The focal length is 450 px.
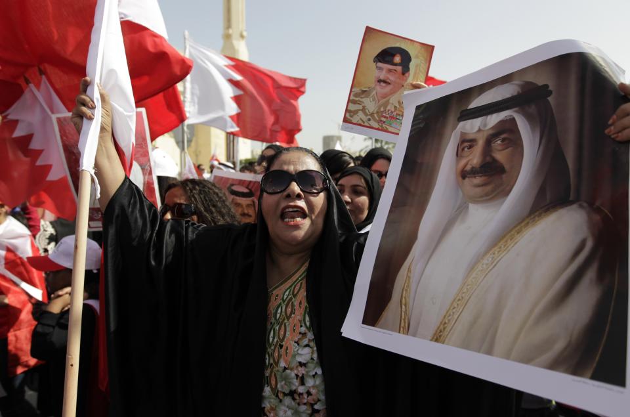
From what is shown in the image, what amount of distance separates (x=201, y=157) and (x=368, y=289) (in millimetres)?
28405

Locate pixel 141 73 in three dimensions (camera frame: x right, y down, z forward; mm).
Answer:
(-931, -721, 2410)

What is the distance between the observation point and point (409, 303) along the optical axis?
128cm

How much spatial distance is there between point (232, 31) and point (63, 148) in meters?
32.5

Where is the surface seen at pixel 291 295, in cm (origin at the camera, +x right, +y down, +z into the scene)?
(-9, 32, 167)

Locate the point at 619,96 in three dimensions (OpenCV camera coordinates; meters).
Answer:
(0.68, -0.25, 1.00)

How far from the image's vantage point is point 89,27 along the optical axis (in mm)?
2207

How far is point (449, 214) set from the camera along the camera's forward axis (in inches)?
50.8

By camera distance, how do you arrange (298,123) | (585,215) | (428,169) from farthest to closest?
(298,123)
(428,169)
(585,215)

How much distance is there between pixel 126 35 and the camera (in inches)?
91.6

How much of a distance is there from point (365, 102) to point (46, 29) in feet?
5.60

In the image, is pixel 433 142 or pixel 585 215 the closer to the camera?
pixel 585 215

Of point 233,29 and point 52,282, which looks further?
point 233,29

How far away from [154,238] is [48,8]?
128 centimetres

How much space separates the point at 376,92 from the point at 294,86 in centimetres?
483

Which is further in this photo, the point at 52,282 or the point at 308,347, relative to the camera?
the point at 52,282

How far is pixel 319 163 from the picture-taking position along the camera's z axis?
6.13 feet

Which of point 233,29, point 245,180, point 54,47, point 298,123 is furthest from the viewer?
point 233,29

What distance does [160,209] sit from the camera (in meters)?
2.95

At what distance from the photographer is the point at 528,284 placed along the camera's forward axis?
1027 millimetres

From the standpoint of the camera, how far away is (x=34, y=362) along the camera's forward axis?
136 inches

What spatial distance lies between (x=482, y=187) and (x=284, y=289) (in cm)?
83

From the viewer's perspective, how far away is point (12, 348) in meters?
3.29
